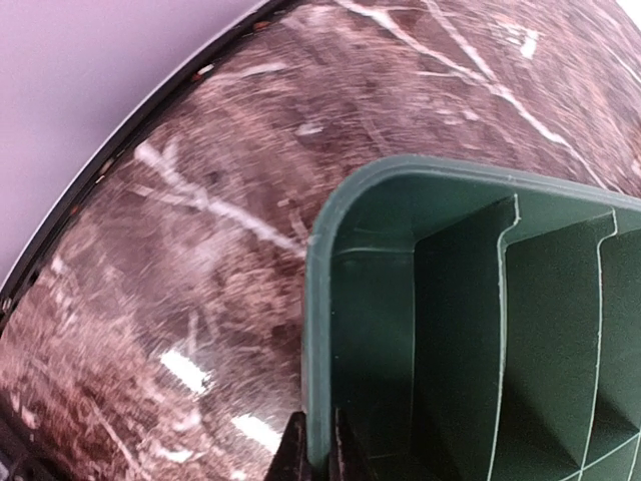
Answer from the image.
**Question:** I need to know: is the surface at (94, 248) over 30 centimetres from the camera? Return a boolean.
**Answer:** False

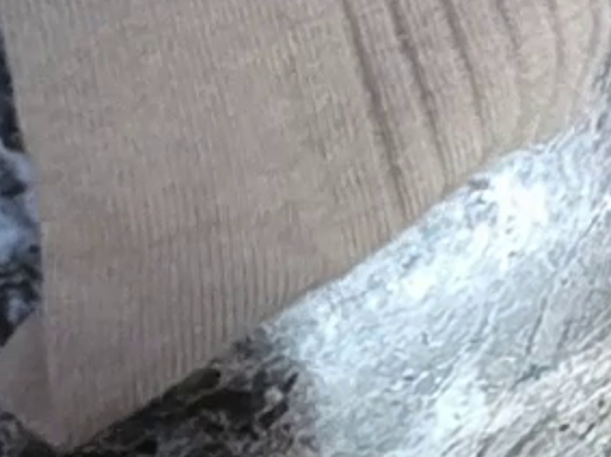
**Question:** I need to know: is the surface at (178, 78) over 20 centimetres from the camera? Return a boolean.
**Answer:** False

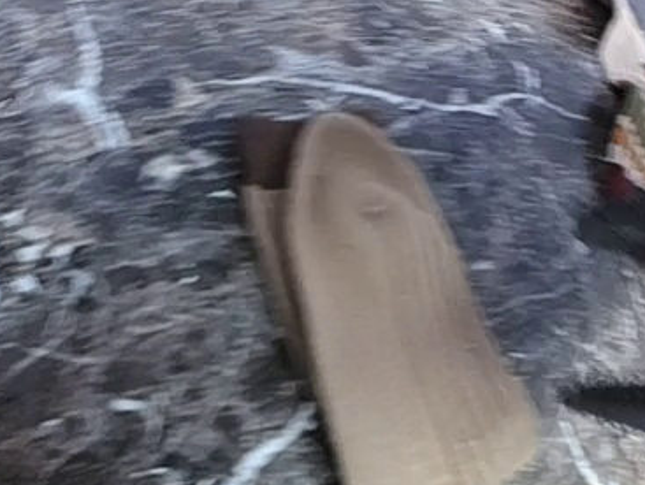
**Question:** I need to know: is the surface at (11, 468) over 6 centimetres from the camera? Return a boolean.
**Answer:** True

